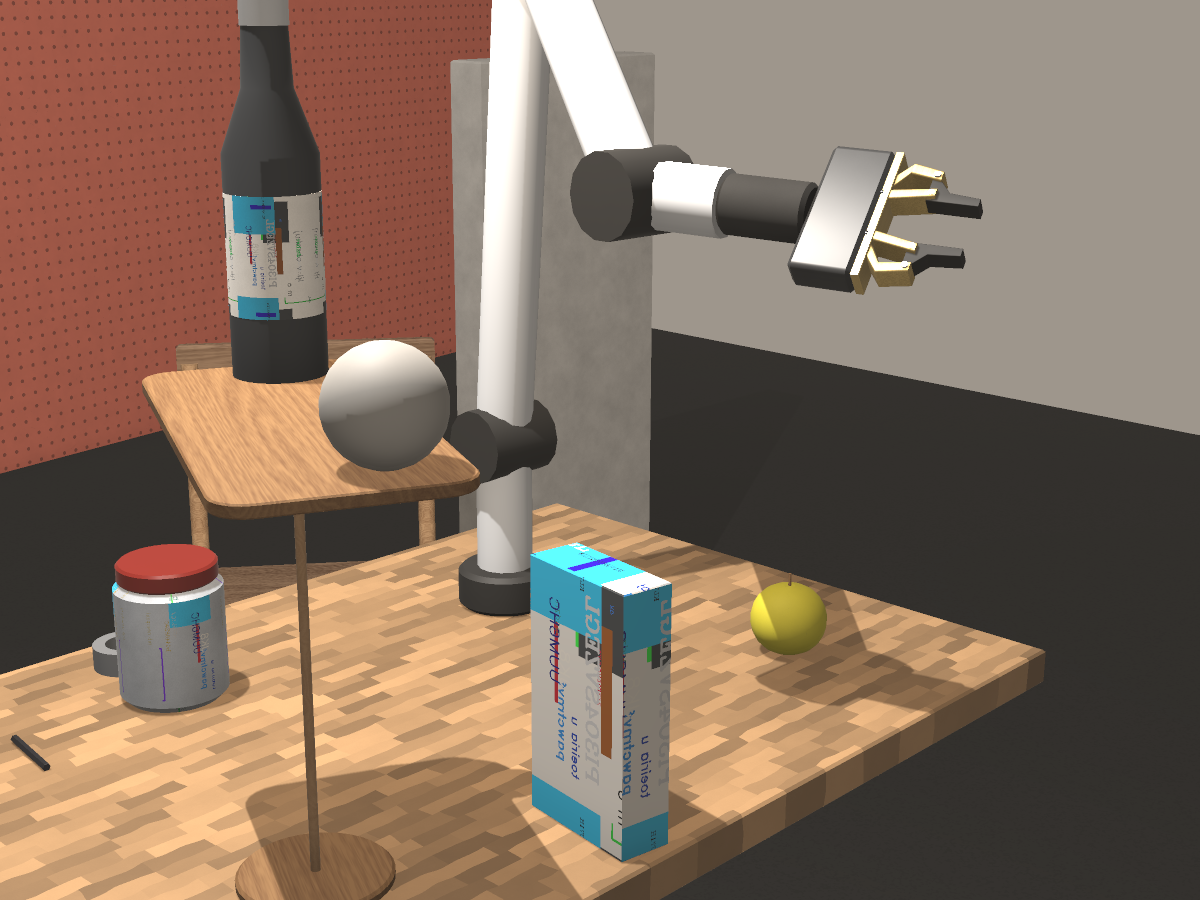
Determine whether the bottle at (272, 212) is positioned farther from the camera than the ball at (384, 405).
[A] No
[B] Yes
[B]
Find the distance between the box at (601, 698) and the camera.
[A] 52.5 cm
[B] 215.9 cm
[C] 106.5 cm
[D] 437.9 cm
[C]
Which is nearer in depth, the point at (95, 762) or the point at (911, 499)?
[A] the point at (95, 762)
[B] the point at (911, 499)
[A]
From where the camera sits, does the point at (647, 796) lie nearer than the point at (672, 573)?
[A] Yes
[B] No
[A]
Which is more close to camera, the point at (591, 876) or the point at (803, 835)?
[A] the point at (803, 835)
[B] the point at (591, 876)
[B]
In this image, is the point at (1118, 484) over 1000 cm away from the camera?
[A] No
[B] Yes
[A]
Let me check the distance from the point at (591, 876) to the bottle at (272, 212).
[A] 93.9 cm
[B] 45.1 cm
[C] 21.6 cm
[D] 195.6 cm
[B]
